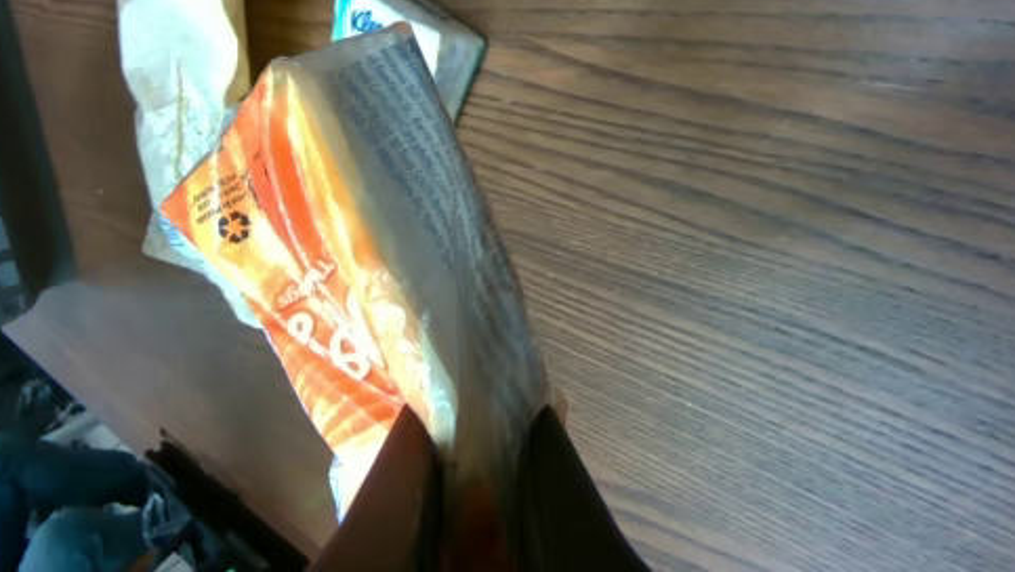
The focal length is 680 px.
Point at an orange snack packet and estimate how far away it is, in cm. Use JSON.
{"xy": [326, 207], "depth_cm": 8.4}
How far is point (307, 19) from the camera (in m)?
0.30
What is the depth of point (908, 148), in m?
0.17
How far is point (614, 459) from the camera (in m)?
0.26
